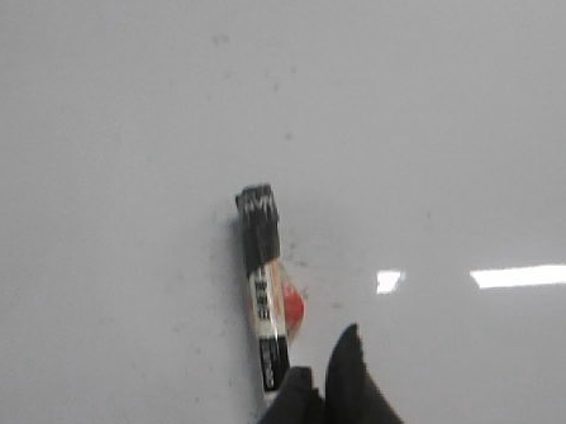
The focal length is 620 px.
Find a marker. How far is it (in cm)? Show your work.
Position in the image: (255, 201)
Edges: (250, 290), (281, 285)
Size in the image = √((281 - 250)² + (290 - 285)²) = 31 px
Real size ≈ 1.6 cm
Depth = focal length · real size / size in the image = 620 · 1.6 / 31 = 32.0 cm
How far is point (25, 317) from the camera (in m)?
0.339
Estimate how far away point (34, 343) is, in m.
0.337
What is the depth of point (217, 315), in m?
0.338
